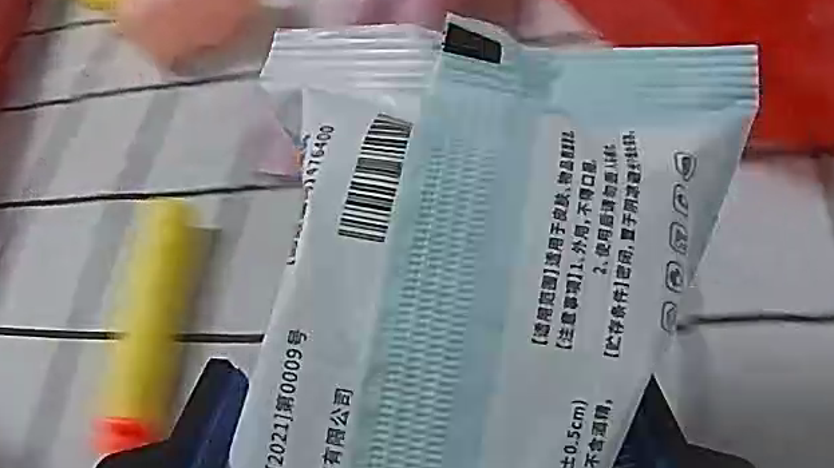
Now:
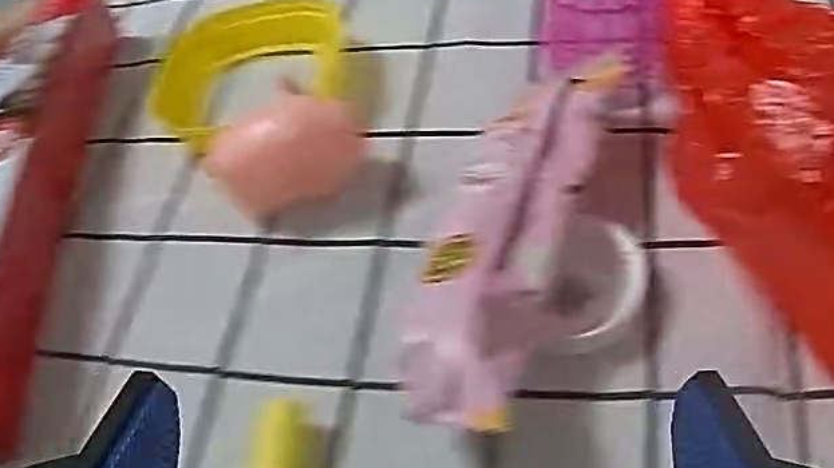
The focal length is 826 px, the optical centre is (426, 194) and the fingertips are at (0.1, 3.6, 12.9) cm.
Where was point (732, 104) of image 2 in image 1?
out of view
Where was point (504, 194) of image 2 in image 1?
out of view
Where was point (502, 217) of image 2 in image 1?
[365, 10]
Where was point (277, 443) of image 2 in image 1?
[160, 236]
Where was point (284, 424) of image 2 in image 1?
[168, 226]
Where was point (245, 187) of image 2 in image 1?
[149, 40]
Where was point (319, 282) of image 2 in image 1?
[213, 110]
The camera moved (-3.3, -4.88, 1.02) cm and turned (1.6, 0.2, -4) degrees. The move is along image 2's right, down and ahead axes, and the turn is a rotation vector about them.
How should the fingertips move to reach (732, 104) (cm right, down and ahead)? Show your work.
Match in image 1: out of view, so can't triangulate
Depth ~ 16.7 cm
Right of the camera ~ 6.5 cm
Down from the camera ~ -1.9 cm
Offset = (right, down, depth) - fingertips = (6.5, -1.9, 16.7) - (0.1, 3.6, 12.9) = (6.4, -5.5, 3.8) cm
Would closing now pinch that exact spot? no
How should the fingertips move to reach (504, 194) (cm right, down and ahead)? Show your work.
Match in image 1: out of view, so can't triangulate
Depth ~ 20.6 cm
Right of the camera = (x - centre x) * depth / focal length = (504 - 426) * 20.6 / 826 = 1.9 cm
Down from the camera = (y - centre y) * depth / focal length = (194 - 194) * 20.6 / 826 = 0.0 cm
Offset = (right, down, depth) - fingertips = (1.9, 0.0, 20.6) - (0.1, 3.6, 12.9) = (1.8, -3.6, 7.7) cm
Would closing now pinch that exact spot? no
